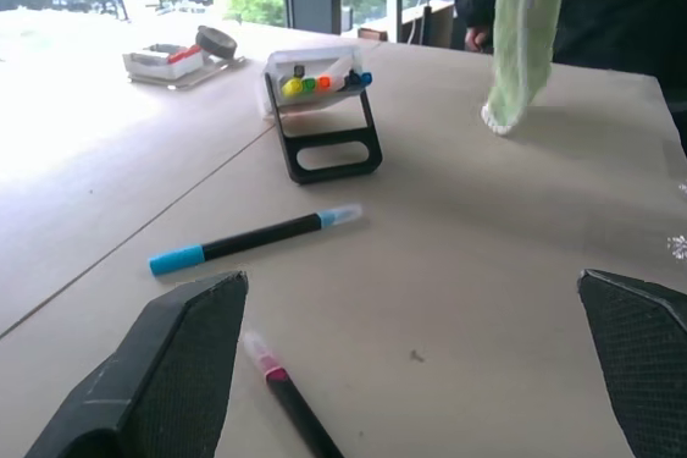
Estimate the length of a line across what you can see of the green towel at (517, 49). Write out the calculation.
Real size ≈ 4.9 cm
Edge pixels: (494, 45), (552, 55)
Size in pixels = √((552 − 494)² + (55 − 45)²) = 59 px
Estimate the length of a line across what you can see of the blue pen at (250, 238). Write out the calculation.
Real size ≈ 14.3 cm
Edge pixels: (151, 267), (360, 208)
Size in pixels = √((360 − 151)² + (267 − 208)²) = 217 px
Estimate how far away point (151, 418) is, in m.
0.062
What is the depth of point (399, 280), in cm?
28.7
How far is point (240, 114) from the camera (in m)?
0.470
